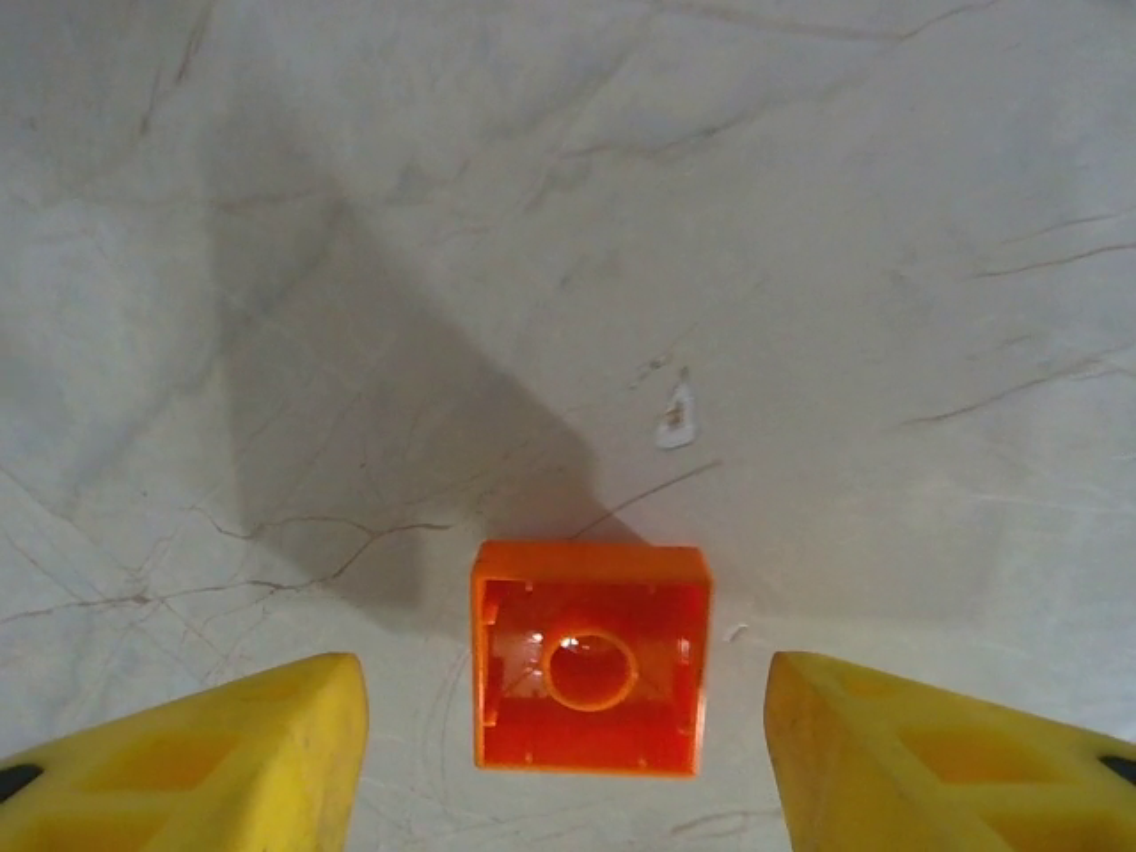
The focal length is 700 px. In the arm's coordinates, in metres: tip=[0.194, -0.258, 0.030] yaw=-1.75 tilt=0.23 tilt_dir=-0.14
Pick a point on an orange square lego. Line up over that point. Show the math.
Orange square lego: at (590, 661)
Where the gripper would land: (563, 670)
Offset right in the picture ≈ 0.003 m
Offset up in the picture ≈ 0.000 m
Picture right, in the arm's axes = (cos(yaw), sin(yaw)) = (cos(-1.75), sin(-1.75)) = (-0.178, -0.984)
Picture up, in the arm's axes = (-sin(yaw), cos(yaw)) = (0.984, -0.178)
Move = offset right × picture right + offset up × picture up = 0.003 × (-0.178, -0.984) + 0.000 × (0.984, -0.178) = (-0.001, -0.003) m
Goal = tip + move = (0.194, -0.258) + (-0.001, -0.003) = (0.193, -0.261) m
Distance to move = √((-0.001)² + (-0.003)²) = 0.003 m
Already lined up (within 0.02 m)? 0.003 < 0.02, so yes
